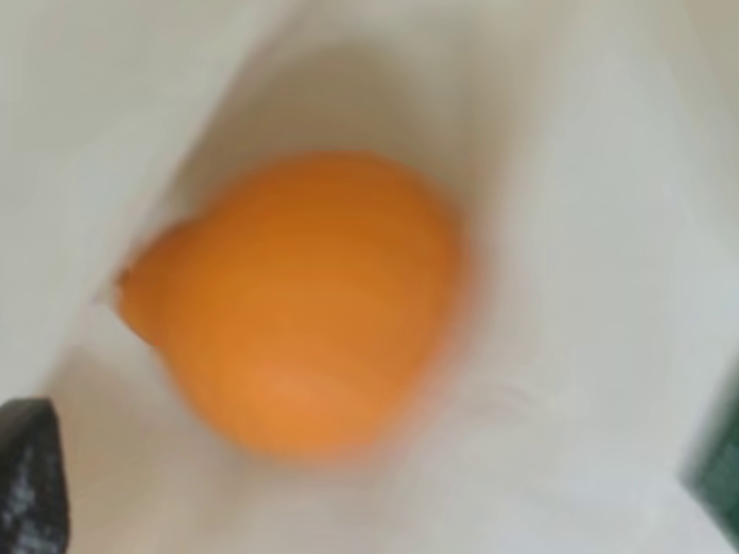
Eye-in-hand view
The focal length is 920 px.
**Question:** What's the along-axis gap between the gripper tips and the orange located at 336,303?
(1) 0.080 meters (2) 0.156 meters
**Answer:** 1

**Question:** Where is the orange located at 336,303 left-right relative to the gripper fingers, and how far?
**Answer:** 0.009 meters to the left

